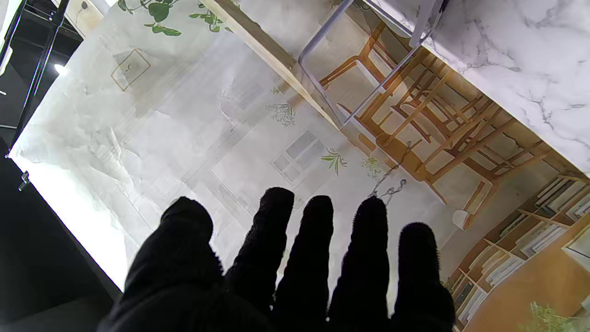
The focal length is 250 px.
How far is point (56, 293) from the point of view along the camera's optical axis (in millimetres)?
2302

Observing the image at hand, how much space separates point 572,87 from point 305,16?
0.675 metres

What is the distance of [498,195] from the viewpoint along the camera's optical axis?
679mm

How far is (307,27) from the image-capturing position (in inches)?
29.48

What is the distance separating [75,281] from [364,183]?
2.879m

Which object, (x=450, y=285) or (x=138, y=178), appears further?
(x=138, y=178)

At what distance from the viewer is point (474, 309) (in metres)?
0.653

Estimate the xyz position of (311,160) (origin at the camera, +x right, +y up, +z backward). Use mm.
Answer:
(62, 45, -719)

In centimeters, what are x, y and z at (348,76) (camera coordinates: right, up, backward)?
(17.6, 29.6, -74.9)

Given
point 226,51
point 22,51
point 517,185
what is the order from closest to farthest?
point 517,185 → point 226,51 → point 22,51

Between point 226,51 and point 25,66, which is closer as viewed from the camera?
point 226,51

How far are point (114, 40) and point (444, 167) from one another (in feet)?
3.746

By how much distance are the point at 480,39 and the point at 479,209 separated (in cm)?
55.8

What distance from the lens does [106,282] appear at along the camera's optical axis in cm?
230.5

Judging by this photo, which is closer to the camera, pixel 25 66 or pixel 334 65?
pixel 334 65

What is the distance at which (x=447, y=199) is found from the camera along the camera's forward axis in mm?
703

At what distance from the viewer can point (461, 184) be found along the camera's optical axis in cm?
70.2

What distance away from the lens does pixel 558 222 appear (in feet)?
2.036

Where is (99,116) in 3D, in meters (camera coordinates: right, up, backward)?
(-0.654, 0.206, -0.859)

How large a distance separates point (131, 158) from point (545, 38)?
3.126 feet

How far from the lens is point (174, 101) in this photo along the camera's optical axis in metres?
0.802

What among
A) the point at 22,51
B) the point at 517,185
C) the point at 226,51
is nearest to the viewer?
the point at 517,185

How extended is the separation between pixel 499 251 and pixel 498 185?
17.5cm
